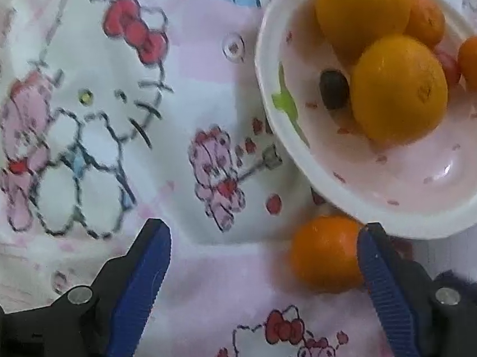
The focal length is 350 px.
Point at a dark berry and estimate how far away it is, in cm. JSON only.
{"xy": [333, 83], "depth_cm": 20.0}
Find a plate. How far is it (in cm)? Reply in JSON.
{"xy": [430, 187], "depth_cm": 20.5}
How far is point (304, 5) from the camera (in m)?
0.213
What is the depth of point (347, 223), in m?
0.162
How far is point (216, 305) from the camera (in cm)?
15.5
